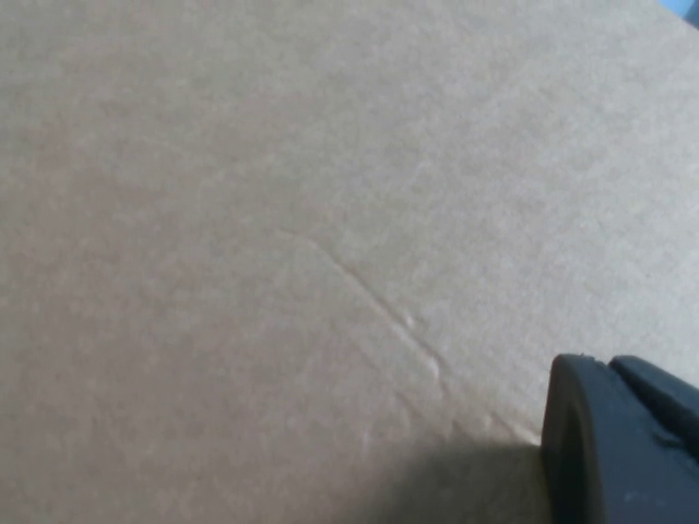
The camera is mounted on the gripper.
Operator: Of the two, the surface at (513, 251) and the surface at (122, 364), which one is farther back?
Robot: The surface at (513, 251).
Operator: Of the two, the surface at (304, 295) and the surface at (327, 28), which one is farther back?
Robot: The surface at (327, 28).
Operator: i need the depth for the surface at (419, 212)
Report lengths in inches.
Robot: 5.9 inches.
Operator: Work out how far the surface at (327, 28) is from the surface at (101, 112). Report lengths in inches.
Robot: 2.6 inches.
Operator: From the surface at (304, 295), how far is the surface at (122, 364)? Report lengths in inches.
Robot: 1.4 inches.
